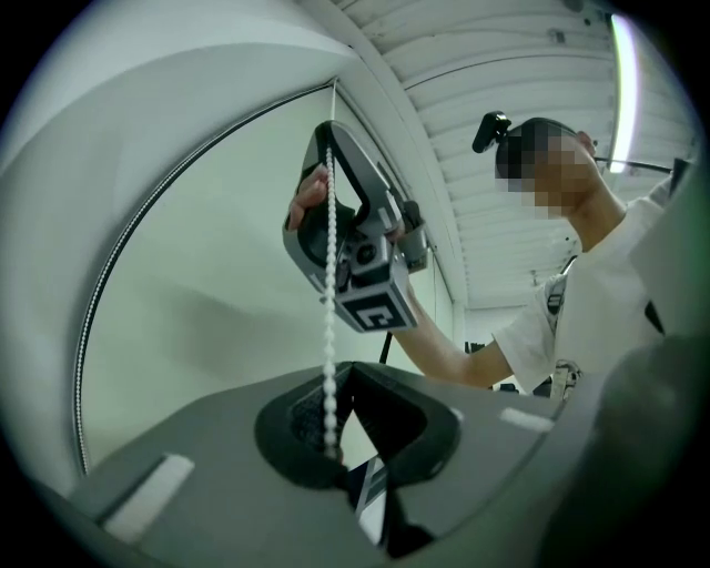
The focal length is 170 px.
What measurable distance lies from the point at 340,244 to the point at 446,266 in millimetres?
2144

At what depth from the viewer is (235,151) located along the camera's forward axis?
238mm

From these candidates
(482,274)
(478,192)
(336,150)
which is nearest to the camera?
(336,150)

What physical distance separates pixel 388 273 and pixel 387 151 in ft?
3.73

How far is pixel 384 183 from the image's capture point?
13.5 cm

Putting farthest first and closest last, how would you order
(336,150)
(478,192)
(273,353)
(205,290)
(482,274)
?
(482,274) > (478,192) > (273,353) > (205,290) > (336,150)

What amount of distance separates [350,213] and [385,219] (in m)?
0.05

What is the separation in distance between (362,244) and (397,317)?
7.2 cm

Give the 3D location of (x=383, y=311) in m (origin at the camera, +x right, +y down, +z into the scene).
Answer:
(0.026, 0.024, 0.141)

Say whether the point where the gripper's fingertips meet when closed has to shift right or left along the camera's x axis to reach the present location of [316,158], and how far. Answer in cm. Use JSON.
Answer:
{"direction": "left", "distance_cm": 3.8}

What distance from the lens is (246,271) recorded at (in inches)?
10.01

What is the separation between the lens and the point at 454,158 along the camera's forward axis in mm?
1039

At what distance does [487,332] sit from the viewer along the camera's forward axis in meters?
2.89

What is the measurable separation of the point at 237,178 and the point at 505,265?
120.88 inches

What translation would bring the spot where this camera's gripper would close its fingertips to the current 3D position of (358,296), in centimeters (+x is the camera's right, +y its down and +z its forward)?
(-0.3, -4.2, 2.7)

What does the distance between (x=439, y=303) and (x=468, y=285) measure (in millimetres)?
1589

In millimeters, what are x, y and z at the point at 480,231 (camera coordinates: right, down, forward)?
(1492, -602, 1629)

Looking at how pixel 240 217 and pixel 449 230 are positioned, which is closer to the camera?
pixel 240 217

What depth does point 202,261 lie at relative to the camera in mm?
198

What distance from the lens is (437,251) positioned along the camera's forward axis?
168.7 cm

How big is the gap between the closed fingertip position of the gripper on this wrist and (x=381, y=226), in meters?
0.12

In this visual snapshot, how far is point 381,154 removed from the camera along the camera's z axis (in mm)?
888

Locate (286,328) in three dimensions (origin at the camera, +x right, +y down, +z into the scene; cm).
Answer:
(-12.5, 8.8, 30.0)

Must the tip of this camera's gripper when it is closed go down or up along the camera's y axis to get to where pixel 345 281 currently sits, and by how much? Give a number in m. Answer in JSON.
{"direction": "up", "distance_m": 0.055}

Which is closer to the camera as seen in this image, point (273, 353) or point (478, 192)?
point (273, 353)

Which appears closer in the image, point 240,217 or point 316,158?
point 316,158

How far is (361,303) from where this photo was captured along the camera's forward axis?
0.465 feet
